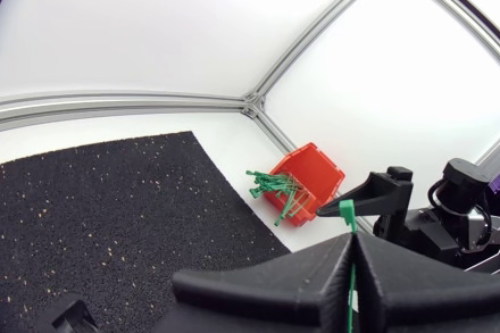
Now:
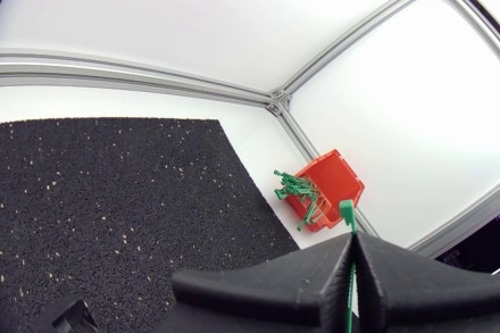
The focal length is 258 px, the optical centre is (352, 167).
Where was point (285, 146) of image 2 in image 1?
[264, 146]
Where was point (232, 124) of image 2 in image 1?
[207, 133]
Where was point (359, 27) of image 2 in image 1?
[321, 19]
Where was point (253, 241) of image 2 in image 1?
[233, 241]
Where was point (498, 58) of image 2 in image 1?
[465, 29]
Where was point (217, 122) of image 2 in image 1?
[190, 133]
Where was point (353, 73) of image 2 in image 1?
[322, 65]
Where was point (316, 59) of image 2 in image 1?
[283, 57]
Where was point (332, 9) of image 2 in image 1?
[289, 6]
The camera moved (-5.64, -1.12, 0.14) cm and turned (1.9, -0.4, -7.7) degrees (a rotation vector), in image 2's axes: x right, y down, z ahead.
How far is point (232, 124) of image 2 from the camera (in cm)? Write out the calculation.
Same point in image 1: (207, 133)
Lens distortion: too large to triangulate
Estimated depth ≈ 59.2 cm
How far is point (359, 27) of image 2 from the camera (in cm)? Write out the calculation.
Same point in image 1: (321, 19)
Lens distortion: too large to triangulate
Estimated depth ≈ 77.9 cm
